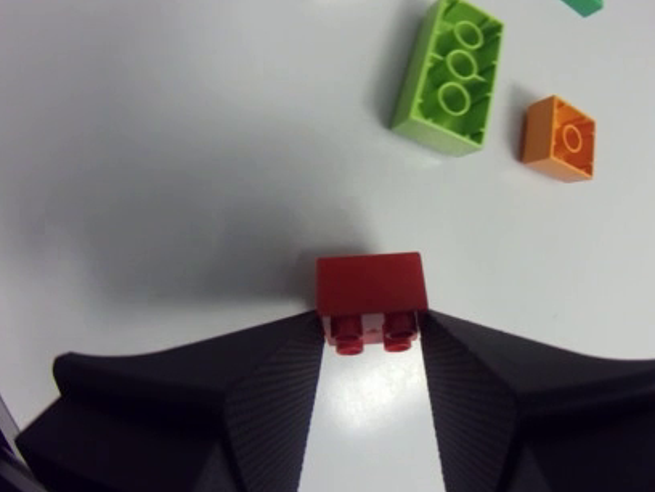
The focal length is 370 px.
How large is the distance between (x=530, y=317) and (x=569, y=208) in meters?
0.061

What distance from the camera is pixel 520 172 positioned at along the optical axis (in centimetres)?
15.1

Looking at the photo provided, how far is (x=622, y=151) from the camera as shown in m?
0.167

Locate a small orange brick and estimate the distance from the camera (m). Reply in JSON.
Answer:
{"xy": [561, 137], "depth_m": 0.132}

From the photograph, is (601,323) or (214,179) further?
(601,323)

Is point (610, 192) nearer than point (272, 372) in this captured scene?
No

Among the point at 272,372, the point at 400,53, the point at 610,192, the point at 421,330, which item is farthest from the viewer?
the point at 610,192

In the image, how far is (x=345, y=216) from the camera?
137 millimetres

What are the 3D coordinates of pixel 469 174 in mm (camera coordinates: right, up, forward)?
(60, 30, 146)

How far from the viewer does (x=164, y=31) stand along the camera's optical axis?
0.119 meters

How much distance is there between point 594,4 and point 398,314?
8.78 inches

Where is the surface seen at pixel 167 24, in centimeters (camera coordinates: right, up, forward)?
(-6.9, 8.7, 11.9)

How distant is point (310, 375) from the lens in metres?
0.100

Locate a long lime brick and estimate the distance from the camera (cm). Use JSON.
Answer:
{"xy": [455, 71], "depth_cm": 12.8}

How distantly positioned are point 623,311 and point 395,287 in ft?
0.574

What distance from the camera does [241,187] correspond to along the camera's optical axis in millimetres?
129

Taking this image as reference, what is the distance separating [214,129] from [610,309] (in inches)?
9.01

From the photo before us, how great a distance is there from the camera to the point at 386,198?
13.9cm

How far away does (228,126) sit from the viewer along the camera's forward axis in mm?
127

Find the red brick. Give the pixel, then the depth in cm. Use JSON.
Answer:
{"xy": [371, 291], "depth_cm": 11.1}
